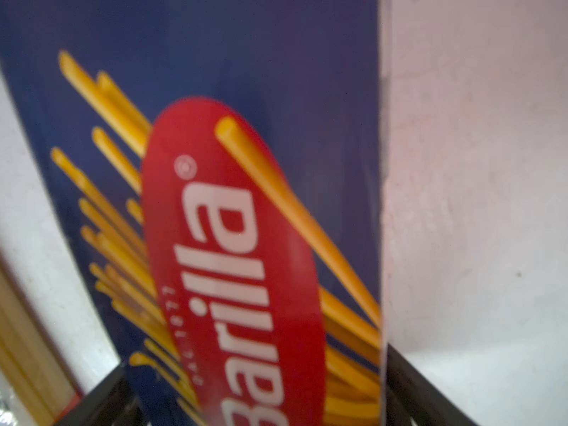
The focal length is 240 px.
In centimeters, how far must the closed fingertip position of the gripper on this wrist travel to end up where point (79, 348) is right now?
8.0

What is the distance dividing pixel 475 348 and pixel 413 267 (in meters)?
0.044

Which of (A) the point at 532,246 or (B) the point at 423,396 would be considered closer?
(B) the point at 423,396

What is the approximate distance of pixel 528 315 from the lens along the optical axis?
98mm

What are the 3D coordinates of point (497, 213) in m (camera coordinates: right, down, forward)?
(0.068, 0.000, 0.086)

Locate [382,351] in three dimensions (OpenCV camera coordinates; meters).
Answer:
(0.034, 0.045, 0.087)

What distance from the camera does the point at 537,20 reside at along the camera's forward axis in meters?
0.069

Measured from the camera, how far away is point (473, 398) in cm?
11.1

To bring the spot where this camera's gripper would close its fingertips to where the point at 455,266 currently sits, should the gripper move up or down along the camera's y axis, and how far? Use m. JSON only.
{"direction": "up", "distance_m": 0.033}

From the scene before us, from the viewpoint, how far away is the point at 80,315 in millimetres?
92

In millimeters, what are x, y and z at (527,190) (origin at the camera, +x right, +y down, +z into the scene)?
(75, -7, 83)

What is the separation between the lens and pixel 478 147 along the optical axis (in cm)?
7.9

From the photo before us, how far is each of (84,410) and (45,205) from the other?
6.4cm

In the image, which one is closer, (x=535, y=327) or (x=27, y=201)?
(x=27, y=201)

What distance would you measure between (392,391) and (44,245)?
0.133m

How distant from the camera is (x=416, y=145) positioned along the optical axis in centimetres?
7.8

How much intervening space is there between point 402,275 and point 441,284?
0.048 ft

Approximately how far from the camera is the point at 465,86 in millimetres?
73

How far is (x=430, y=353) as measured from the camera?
103 mm

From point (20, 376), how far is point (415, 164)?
0.529ft

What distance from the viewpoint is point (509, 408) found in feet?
0.369

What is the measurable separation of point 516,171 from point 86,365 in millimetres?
180

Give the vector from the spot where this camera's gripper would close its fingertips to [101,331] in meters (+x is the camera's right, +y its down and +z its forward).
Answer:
(-0.066, -0.003, 0.001)

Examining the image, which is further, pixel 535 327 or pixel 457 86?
pixel 535 327

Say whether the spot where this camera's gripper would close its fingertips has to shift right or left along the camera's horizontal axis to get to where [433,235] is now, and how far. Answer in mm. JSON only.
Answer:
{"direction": "right", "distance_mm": 62}
